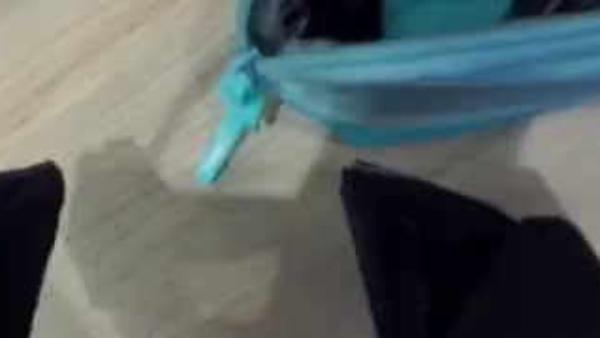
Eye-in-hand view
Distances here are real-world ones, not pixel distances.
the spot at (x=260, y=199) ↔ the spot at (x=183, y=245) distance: 34 millimetres
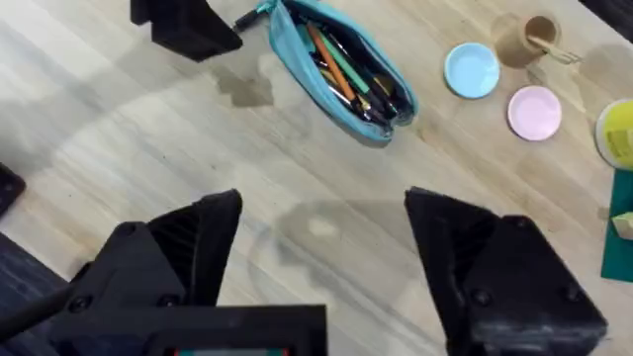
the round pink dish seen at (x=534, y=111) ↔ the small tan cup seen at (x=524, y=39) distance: 108 millimetres
